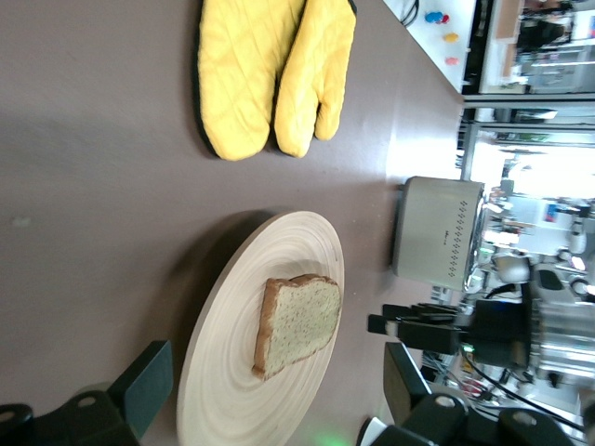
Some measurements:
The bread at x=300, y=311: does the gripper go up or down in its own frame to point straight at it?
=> In the tool frame, the vertical direction toward the bread at x=300, y=311 is down.
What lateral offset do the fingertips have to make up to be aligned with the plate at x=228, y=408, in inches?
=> The lateral shift required before the jaws line up with the plate at x=228, y=408 is 2.6 inches to the left.
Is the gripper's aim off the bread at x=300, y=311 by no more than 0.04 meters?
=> no
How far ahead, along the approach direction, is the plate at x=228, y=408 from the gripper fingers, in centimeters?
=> Projected onto the approach axis, the distance from the fingertips to the plate at x=228, y=408 comes to 19.7 centimeters.
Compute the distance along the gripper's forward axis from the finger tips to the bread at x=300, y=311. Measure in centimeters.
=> In the pointing direction, the distance still to close between the jaws and the bread at x=300, y=311 is 28.1 centimeters.
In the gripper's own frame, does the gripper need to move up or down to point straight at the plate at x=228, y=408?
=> For pointing at the plate at x=228, y=408, the required vertical shift in the gripper frame is down.
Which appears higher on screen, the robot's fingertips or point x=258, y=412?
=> The robot's fingertips are higher in the image.
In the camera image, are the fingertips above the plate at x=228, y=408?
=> Yes.
